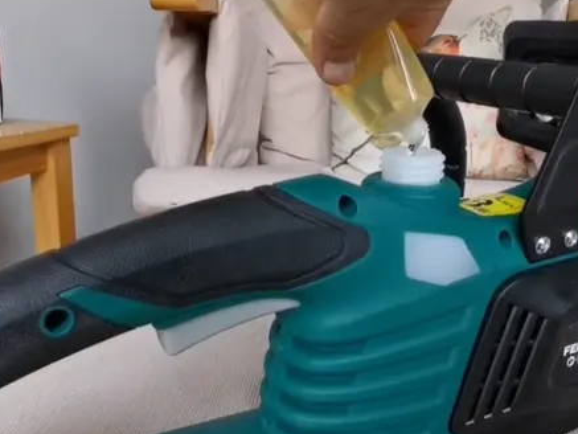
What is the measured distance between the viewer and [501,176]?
4.41 feet

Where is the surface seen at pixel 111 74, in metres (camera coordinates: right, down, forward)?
(-0.40, -0.32, 1.82)

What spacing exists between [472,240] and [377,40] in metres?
0.13

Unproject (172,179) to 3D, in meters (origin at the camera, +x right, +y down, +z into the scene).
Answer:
(-0.17, -0.06, 1.20)

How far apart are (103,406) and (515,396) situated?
27 centimetres

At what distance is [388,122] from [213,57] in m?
0.78

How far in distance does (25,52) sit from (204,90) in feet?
1.77

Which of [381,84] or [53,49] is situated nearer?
[381,84]

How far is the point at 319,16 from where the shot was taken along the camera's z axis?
0.40 meters

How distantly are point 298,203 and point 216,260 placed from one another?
0.06 meters

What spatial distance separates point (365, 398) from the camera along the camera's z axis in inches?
17.6

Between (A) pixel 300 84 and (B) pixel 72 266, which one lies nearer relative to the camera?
(B) pixel 72 266

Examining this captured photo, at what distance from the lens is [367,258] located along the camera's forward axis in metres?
0.43

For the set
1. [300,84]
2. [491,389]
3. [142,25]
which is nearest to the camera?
[491,389]

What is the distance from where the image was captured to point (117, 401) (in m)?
0.55

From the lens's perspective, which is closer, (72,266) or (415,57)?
(72,266)

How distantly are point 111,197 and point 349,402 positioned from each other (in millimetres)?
1507

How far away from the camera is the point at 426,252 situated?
1.48 feet

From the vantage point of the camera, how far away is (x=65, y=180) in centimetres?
128

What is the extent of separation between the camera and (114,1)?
180cm

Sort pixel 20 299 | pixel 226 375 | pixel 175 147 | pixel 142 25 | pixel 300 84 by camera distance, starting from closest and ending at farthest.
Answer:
pixel 20 299
pixel 226 375
pixel 175 147
pixel 300 84
pixel 142 25

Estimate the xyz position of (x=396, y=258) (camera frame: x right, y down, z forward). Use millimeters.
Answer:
(60, 23, 444)

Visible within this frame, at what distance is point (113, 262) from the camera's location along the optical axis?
15.2 inches
